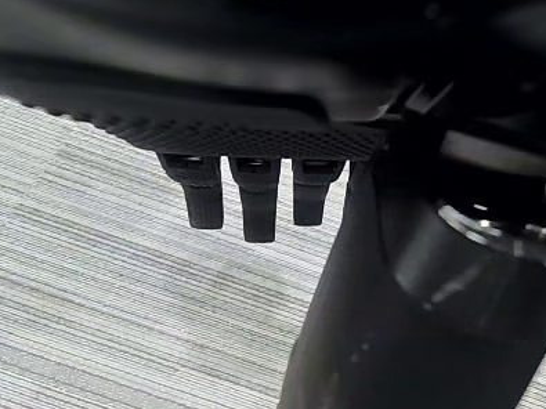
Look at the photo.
Looking through the camera, the spot at pixel <172, 105> is about 6.8 cm away.
The distance from the camera to the spot at pixel <319, 245> comes out to 65.6 cm.
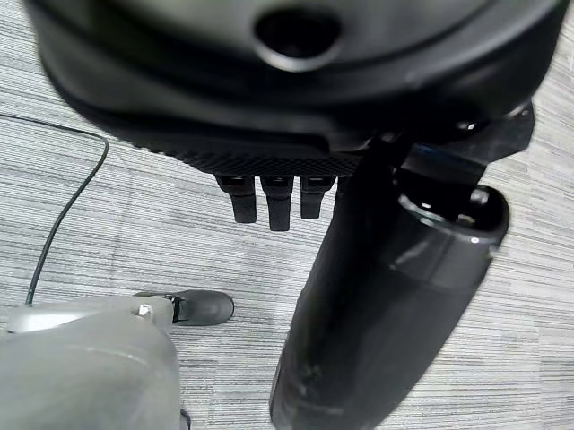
Looking through the camera, the spot at pixel <535, 313> is about 89.3 cm away.
The distance from the camera to the spot at pixel <300, 329> comes out to 9.0 cm.
